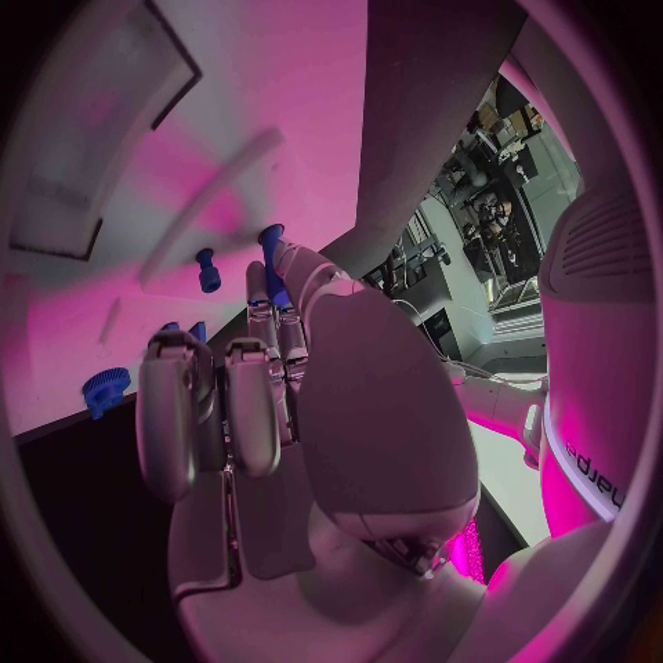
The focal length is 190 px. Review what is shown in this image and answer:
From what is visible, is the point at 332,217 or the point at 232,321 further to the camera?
the point at 232,321

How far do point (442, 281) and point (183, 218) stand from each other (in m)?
1.621

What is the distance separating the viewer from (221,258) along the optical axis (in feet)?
0.385

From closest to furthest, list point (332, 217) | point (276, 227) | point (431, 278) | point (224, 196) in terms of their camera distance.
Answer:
point (224, 196), point (276, 227), point (332, 217), point (431, 278)

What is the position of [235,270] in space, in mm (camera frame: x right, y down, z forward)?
(-76, -41, 142)

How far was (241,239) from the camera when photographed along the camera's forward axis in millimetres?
114

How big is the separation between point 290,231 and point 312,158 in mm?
59

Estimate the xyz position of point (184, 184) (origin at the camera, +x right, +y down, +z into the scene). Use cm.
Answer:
(-6.5, -5.4, 6.0)

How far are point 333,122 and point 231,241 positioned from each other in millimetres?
86

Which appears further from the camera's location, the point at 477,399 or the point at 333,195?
the point at 477,399

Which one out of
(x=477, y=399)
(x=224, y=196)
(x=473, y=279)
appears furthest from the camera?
(x=473, y=279)

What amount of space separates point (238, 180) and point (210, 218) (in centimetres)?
2.3

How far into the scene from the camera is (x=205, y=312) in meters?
0.167

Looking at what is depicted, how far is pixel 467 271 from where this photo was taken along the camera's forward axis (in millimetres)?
2421

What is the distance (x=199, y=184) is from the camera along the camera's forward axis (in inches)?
2.59

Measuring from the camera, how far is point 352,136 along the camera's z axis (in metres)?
0.093

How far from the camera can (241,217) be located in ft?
0.317

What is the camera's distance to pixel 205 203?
73 mm

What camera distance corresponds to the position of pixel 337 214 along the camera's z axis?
174 mm

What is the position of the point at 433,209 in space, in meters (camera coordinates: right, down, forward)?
(1.655, -1.515, 2.375)

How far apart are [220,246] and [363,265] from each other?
1.424 ft
